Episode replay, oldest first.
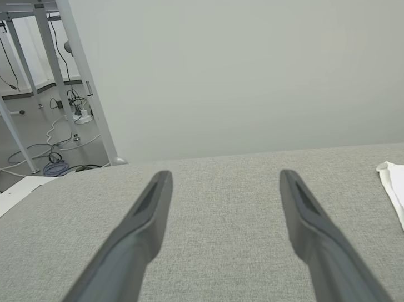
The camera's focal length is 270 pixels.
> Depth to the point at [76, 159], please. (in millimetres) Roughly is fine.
Roughly 1360 mm
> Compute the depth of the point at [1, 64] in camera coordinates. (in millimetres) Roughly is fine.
Roughly 2170 mm
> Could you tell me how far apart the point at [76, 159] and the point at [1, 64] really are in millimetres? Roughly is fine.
Roughly 1446 mm
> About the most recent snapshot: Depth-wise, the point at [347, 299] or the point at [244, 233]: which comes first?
The point at [347, 299]
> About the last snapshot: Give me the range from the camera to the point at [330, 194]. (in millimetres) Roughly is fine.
Roughly 307 mm
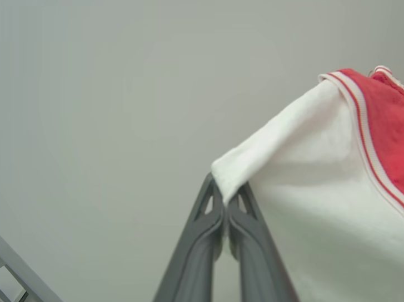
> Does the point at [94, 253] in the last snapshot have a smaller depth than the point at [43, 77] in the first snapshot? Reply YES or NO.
YES
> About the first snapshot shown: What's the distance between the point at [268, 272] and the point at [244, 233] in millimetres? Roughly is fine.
Roughly 51 mm
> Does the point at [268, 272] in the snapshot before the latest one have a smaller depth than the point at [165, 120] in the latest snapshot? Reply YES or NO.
YES
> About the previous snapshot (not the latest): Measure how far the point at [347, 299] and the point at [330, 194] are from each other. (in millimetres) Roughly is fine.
Roughly 276 mm
